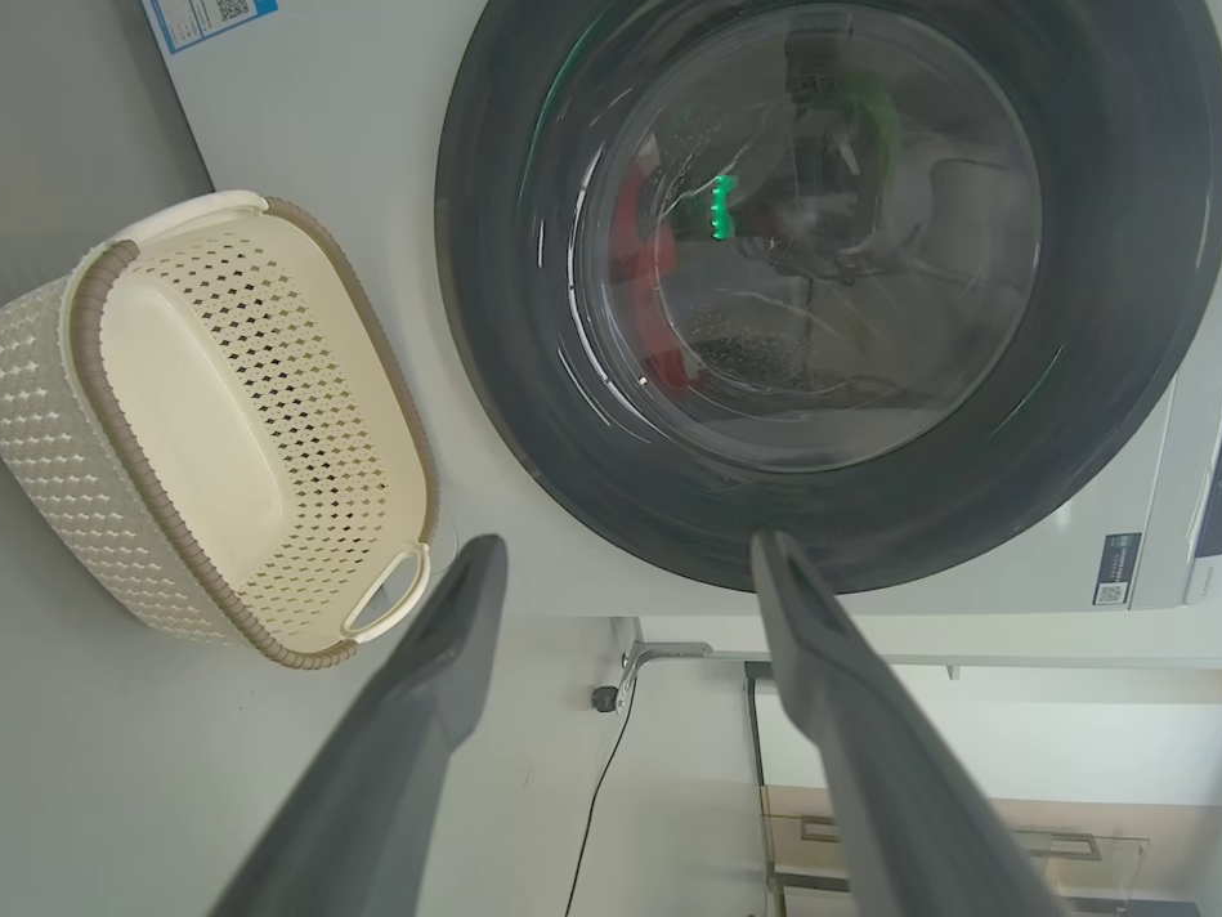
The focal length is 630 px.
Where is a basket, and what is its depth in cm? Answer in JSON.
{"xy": [186, 390], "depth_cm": 43.3}
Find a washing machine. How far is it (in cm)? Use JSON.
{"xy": [883, 271], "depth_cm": 41.4}
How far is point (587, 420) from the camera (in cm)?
45.5
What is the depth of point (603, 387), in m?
0.455
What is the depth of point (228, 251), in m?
0.400
